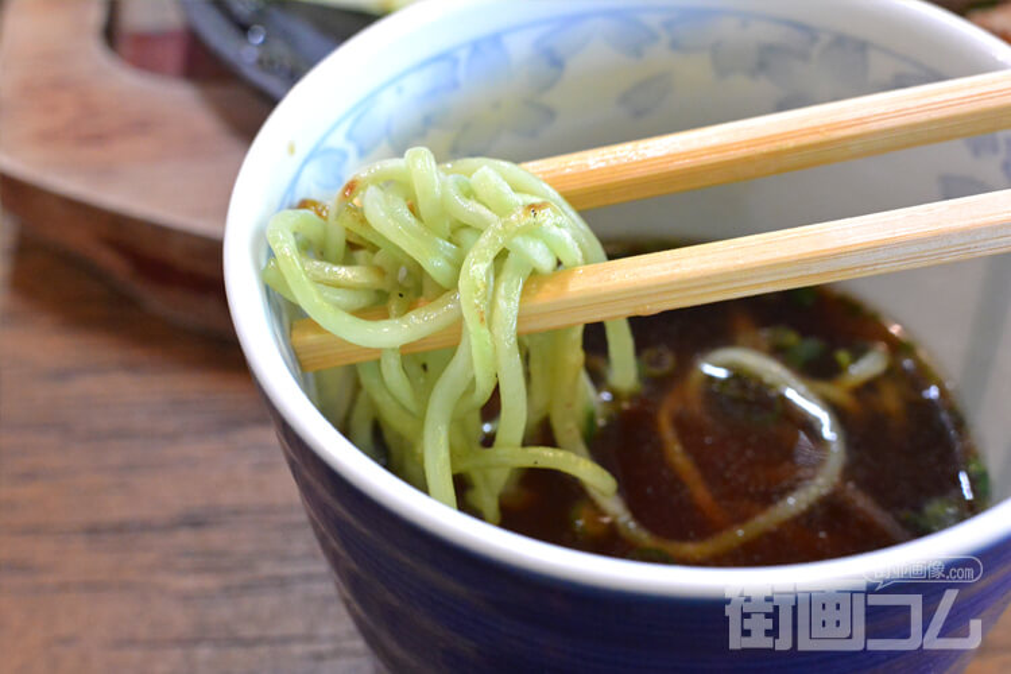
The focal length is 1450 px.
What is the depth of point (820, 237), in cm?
11.1
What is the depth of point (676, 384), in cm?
14.5
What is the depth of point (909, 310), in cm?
14.5
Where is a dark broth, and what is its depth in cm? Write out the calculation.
Position in the image: (769, 437)
Endpoints: (518, 481), (963, 421)
Size in pixels = √((963 − 518)² + (481 − 421)²) = 449 px
Physical size ≈ 4.3 cm
Distance = focal length × physical size ÷ size in pixels = 1450 × 4.3 ÷ 449 = 13.9 cm
